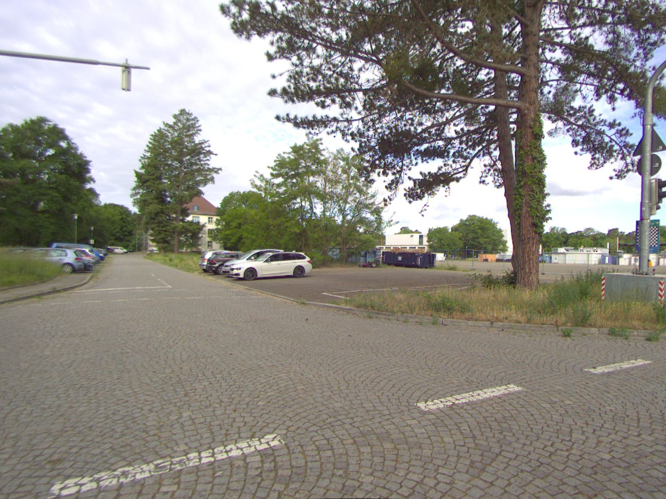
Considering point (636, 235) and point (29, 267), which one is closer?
point (636, 235)

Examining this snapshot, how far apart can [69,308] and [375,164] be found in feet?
40.6

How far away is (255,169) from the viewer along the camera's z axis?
1341 inches

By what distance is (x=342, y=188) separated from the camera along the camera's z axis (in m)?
38.6

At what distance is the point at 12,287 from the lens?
48.5ft

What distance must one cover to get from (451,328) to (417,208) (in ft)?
38.8

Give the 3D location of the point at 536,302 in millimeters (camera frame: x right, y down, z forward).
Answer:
(5299, 1316, 10353)

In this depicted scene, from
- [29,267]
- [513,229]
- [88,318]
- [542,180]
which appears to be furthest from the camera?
[29,267]

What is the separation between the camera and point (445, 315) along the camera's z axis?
9.35m

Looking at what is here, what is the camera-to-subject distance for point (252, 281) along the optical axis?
19.5m

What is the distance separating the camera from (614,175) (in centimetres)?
1687

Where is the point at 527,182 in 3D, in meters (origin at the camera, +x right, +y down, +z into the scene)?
(6.12, -2.03, 12.57)

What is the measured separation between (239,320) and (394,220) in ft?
87.4

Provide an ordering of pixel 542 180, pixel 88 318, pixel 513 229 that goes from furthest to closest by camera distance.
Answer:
pixel 513 229, pixel 542 180, pixel 88 318

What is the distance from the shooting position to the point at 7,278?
49.9ft

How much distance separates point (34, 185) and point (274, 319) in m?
92.4

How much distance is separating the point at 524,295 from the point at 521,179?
3975 millimetres

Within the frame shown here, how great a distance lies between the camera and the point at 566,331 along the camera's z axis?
26.3 feet

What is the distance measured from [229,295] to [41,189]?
86.6 metres

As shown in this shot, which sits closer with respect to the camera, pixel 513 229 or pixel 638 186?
pixel 638 186

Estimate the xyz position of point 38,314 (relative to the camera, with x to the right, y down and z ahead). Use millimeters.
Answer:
(-6605, 1400, 9601)

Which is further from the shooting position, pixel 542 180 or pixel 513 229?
pixel 513 229

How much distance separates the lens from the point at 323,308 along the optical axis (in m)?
11.0
